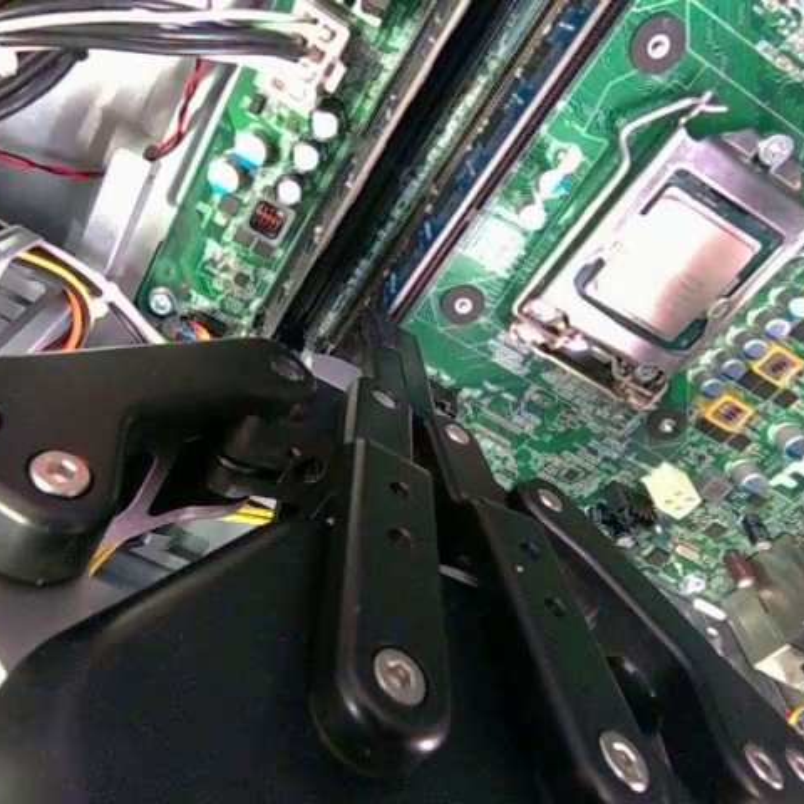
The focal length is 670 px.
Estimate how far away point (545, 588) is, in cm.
8.9
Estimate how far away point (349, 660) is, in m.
0.07
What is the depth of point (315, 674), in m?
0.07
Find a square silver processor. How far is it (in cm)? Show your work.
Position in the image: (677, 255)
Endpoints: (635, 321), (709, 212)
Size in the image = sqrt((709 - 635)^2 + (321 - 212)^2) = 132 px
Physical size: about 3.2 cm
Depth = focal length * physical size / size in the image = 670 * 3.2 / 132 = 16.2 cm
